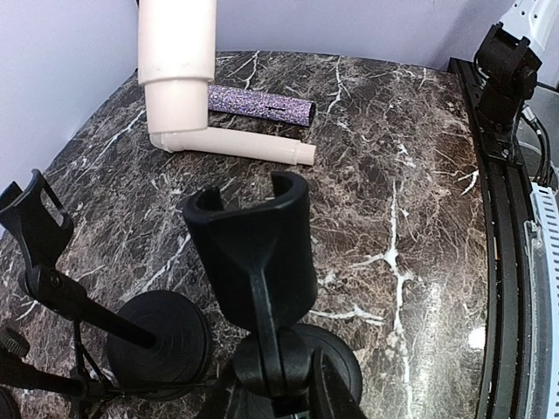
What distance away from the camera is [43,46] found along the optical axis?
0.396 m

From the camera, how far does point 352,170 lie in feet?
1.162

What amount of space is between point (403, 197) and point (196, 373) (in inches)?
11.11

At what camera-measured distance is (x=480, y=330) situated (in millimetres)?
223

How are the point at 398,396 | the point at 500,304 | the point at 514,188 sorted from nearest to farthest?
the point at 398,396
the point at 500,304
the point at 514,188

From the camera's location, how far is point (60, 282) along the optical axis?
13.9 centimetres

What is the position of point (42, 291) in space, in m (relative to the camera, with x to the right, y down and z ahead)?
(-0.125, 0.044, 0.125)

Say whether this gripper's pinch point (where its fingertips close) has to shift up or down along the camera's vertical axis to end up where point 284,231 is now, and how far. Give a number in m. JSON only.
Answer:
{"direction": "up", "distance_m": 0.048}

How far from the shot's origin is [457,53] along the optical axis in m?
0.495

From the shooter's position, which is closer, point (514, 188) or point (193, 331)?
point (193, 331)

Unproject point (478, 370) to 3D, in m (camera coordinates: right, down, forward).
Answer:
(0.189, 0.146, 0.202)

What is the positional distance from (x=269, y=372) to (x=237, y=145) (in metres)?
0.325

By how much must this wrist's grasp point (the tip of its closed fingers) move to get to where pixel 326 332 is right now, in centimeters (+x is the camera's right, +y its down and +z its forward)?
(4.5, 5.2, 15.2)

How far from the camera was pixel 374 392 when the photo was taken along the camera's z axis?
0.213m

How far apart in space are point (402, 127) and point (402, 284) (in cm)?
23.3

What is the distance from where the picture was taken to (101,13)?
498mm

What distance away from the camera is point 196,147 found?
1.279 ft

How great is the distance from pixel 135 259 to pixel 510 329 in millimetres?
412

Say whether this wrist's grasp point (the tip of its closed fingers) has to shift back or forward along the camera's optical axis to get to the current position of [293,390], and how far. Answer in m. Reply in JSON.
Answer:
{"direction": "back", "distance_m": 0.021}

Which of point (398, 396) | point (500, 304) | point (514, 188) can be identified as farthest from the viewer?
point (514, 188)

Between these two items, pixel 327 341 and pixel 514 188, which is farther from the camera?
pixel 514 188

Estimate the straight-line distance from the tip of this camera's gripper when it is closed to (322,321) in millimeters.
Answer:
177

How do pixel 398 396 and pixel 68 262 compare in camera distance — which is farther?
pixel 68 262

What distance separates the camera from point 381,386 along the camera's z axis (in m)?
0.215

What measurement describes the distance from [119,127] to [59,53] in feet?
0.740

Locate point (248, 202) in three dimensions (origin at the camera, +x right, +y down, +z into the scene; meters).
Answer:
(-0.028, -0.009, 0.346)

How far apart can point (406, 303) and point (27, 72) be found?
685 millimetres
